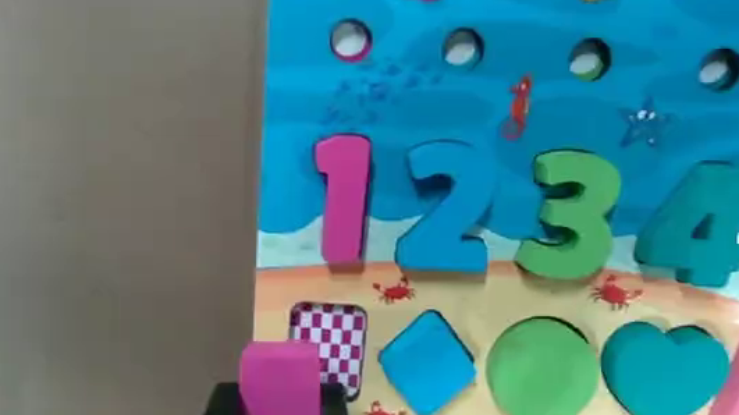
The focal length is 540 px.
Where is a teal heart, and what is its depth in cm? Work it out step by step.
Position in the image: (663, 375)
Edges: (623, 326), (702, 405)
Size in pixels = √((702 − 623)² + (405 − 326)²) = 112 px
True size ≈ 3.6 cm
Depth = focal length × true size / size in pixels = 540 × 3.6 / 112 = 17.4 cm
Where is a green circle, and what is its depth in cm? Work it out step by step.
Position in the image: (542, 369)
Edges: (487, 371), (597, 371)
Size in pixels = 597 − 487 = 110 px
True size ≈ 3.4 cm
Depth = focal length × true size / size in pixels = 540 × 3.4 / 110 = 16.7 cm
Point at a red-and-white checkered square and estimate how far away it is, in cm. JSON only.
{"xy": [331, 326], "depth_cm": 16.8}
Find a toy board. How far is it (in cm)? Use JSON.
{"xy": [505, 240], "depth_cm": 16.3}
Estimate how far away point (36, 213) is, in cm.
17.0
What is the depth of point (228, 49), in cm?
15.9
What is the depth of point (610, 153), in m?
0.158
